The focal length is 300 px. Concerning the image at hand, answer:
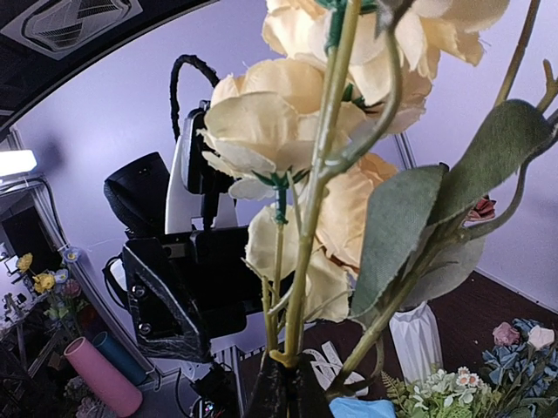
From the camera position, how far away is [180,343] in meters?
0.115

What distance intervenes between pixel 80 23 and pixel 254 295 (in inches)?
101.49

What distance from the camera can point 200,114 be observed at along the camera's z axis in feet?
0.499

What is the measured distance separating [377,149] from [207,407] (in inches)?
33.86

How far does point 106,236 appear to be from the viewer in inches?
27.88

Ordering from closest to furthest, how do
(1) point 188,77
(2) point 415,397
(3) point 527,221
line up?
1. (2) point 415,397
2. (3) point 527,221
3. (1) point 188,77

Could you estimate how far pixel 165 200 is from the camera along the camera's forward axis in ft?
0.748

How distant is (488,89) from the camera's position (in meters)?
0.446

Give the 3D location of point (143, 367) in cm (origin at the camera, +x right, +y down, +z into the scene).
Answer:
(-45.6, 52.4, 79.7)

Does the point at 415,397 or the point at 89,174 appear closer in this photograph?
the point at 415,397

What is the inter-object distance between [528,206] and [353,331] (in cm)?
52.4

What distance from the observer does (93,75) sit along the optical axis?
0.614 m

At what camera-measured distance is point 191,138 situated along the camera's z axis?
6.17 inches

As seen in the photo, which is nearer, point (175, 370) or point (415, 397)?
point (415, 397)

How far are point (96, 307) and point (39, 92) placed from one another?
2.807 meters

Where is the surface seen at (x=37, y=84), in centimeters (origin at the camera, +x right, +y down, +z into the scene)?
(-244.6, -122.1, 205.6)

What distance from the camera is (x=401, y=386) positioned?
43.5 centimetres

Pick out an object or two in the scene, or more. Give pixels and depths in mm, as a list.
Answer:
- white ribbed vase (417, 344): 406 mm
- yellow flower spray (261, 113): 81 mm
